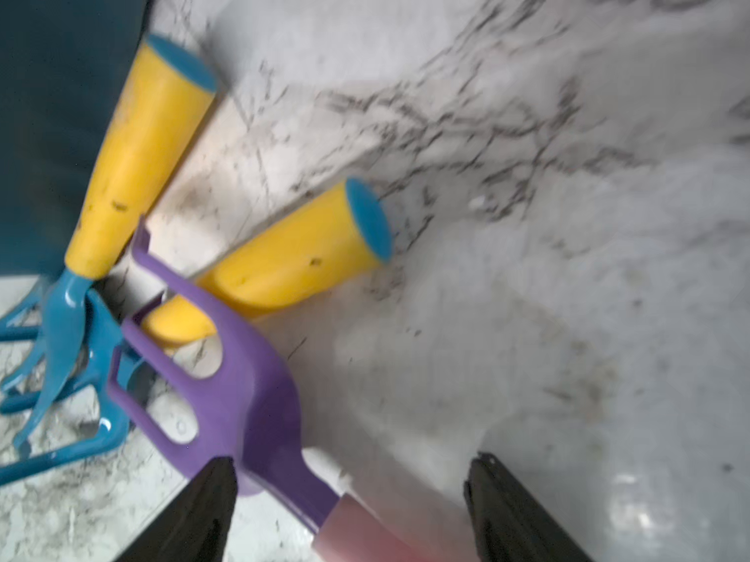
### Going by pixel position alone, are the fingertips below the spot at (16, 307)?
yes

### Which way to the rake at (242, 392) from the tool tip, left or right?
left

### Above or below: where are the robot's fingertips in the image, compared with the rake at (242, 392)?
below

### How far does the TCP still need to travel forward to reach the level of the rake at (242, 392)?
1.4 cm

